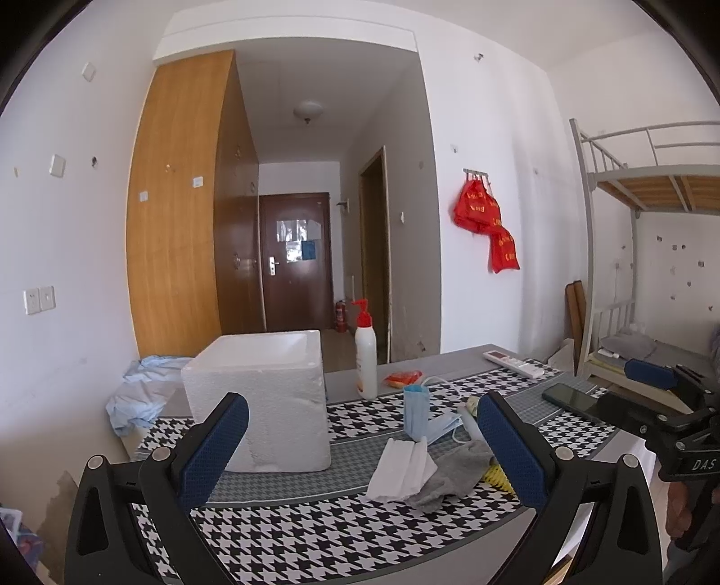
camera-to-pixel (289, 449) distance:
0.32 m
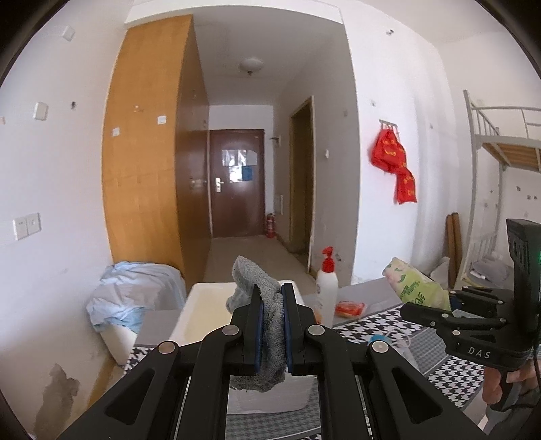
camera-to-pixel (155, 303) distance:
0.93 m
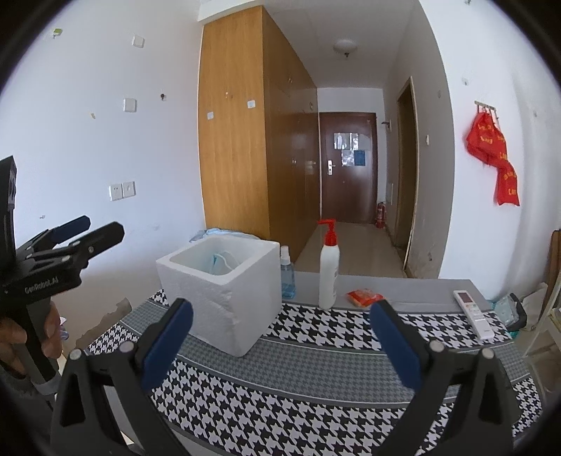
camera-to-pixel (279, 178) distance:
1.73 m
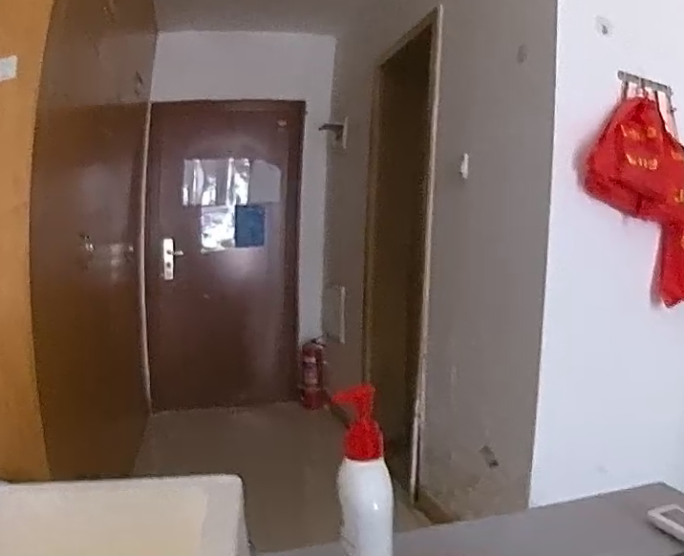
camera-to-pixel (490, 320) distance:
1.74 m
